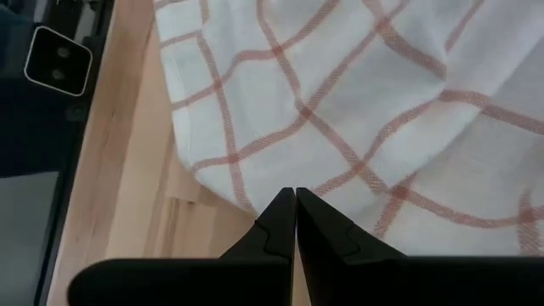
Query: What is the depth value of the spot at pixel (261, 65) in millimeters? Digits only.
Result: 187
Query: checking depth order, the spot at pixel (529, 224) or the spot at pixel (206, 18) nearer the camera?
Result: spot at pixel (529, 224)
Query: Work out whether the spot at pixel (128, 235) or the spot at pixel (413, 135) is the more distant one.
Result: spot at pixel (128, 235)
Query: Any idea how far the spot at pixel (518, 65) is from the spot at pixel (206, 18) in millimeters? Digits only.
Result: 196
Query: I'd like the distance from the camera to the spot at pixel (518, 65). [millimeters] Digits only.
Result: 138
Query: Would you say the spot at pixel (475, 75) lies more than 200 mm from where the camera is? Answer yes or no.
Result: no
